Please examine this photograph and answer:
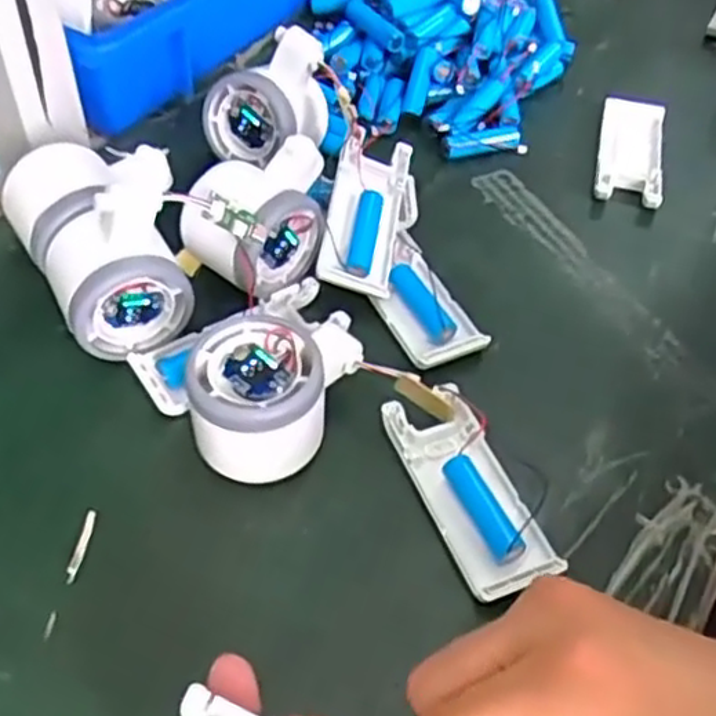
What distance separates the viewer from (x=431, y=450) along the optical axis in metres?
0.392

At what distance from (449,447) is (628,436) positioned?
0.288 ft

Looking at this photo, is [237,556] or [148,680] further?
[237,556]

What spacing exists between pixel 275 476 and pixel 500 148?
0.276 metres

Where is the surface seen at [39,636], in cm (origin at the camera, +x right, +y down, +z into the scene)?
(-12.3, 10.8, 33.5)

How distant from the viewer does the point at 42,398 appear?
400 millimetres

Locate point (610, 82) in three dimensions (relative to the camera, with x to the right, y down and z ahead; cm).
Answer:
(18.5, -20.2, 62.4)

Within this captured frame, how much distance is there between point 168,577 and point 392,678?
0.099 metres

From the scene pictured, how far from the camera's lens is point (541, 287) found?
473mm

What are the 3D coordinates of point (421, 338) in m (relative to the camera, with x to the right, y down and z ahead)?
(0.032, -0.010, 0.436)

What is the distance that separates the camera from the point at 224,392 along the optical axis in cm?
35.5

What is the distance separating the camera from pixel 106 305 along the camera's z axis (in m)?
0.401

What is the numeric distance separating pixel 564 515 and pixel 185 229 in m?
0.235

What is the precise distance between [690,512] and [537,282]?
0.155 metres

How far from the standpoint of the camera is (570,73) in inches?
24.13

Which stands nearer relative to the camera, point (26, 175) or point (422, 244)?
point (26, 175)

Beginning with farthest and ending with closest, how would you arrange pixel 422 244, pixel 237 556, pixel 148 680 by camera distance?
1. pixel 422 244
2. pixel 237 556
3. pixel 148 680

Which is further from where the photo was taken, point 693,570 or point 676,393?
point 676,393

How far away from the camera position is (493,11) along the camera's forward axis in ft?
1.985

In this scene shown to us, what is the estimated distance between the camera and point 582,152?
56.3 centimetres

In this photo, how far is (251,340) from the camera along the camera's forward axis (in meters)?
0.376

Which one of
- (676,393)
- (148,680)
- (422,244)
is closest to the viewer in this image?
(148,680)

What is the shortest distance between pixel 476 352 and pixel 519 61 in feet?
0.834
